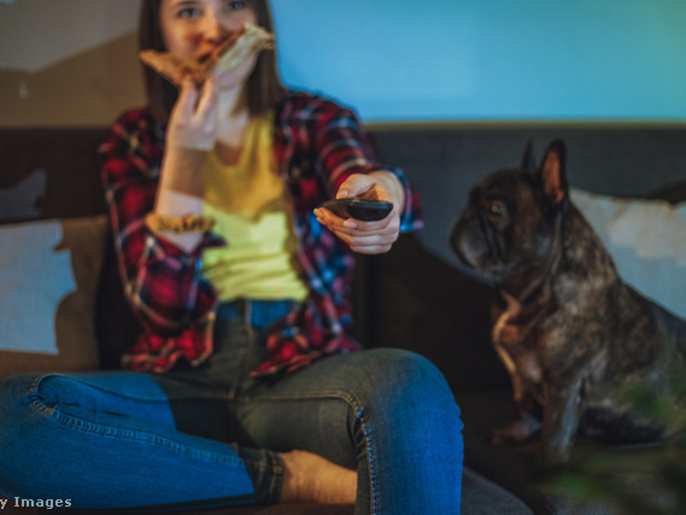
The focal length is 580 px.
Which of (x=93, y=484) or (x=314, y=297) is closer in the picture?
(x=93, y=484)

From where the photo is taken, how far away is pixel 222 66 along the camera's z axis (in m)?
1.22

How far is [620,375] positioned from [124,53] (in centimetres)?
149

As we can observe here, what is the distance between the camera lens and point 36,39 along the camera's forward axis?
1.58 meters

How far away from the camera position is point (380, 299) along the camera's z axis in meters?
1.50

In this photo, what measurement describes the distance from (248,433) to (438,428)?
395 mm

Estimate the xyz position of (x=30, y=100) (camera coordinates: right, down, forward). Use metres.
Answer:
(-0.86, -0.43, 1.60)

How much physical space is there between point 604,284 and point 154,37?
3.83 ft

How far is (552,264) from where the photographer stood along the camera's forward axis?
1120 mm

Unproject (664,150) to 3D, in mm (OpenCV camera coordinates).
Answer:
(893, -298, 1597)

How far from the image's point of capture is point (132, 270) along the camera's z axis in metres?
1.27

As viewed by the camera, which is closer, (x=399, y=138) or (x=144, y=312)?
(x=144, y=312)

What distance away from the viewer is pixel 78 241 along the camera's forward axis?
133 cm

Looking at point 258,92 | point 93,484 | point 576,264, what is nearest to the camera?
point 93,484

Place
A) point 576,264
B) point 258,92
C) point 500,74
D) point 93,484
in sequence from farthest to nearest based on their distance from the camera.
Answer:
point 500,74, point 258,92, point 576,264, point 93,484

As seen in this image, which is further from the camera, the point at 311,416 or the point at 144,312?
the point at 144,312

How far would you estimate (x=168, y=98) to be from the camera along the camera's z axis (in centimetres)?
144

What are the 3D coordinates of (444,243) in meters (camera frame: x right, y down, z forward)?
(0.26, -0.04, 1.50)

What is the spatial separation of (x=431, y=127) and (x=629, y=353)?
917 millimetres

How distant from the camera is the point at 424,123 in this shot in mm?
1752

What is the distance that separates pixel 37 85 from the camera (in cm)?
159

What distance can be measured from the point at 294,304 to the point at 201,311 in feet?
0.68

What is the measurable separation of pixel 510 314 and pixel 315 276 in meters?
0.42
